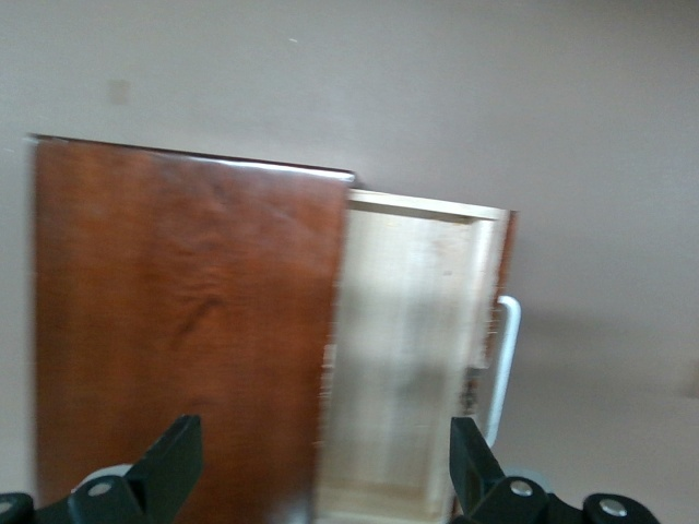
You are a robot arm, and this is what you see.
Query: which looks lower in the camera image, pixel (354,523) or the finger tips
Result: Pixel (354,523).
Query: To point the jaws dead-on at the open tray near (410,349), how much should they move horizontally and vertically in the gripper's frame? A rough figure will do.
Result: 0.07 m to the right / 0.05 m down.
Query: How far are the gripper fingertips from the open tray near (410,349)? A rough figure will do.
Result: 0.28 m.
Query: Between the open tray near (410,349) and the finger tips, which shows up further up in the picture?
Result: The open tray near (410,349).
